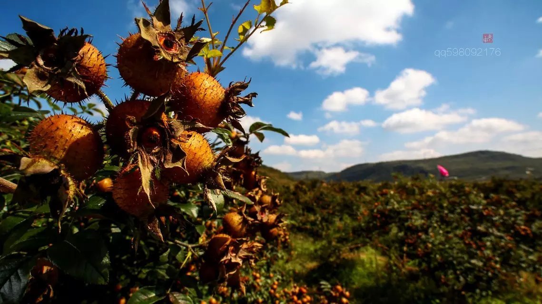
What gripper opening do I need for the leaf at x=82, y=257 in metres? Answer: 0.017 metres
The spiky fruit at x=206, y=99 — how long is it in metres? Answer: 0.025 metres
Depth reading at the leaf at x=82, y=257 in metres? Answer: 0.110 metres
